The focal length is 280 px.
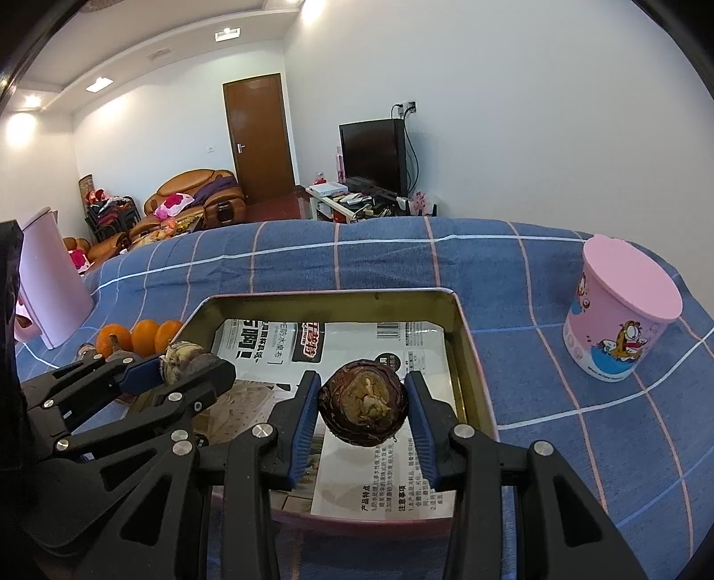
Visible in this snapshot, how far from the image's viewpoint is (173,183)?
2.81 m

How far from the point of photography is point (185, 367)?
12.0 centimetres

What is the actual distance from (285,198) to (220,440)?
4.14 m

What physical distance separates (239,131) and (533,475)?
4428mm

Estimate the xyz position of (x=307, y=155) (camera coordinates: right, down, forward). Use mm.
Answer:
(-685, -1980, 3129)

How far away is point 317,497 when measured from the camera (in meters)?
0.12

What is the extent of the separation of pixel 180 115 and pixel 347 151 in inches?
121.06

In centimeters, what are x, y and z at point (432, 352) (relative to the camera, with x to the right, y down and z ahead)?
(5.4, 3.3, 19.8)

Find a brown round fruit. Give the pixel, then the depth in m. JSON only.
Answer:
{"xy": [363, 409], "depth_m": 0.100}

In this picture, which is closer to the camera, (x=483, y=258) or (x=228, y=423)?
(x=228, y=423)

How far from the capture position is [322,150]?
260.5cm

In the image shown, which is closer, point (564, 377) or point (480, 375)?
point (480, 375)

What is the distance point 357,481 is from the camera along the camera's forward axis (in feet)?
0.42

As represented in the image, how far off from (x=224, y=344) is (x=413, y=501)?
7.47 inches

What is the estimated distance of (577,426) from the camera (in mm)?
127

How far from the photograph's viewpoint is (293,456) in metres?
0.07

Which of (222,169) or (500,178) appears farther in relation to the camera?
(222,169)

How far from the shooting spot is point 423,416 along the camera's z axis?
8.4 cm
